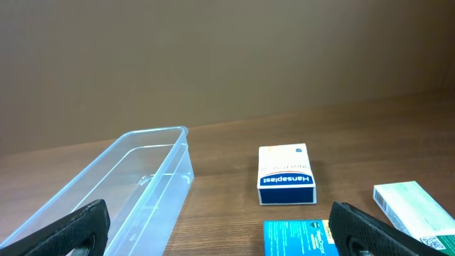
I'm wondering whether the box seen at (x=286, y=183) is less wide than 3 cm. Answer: No.
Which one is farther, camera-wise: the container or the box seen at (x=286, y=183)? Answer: The container.
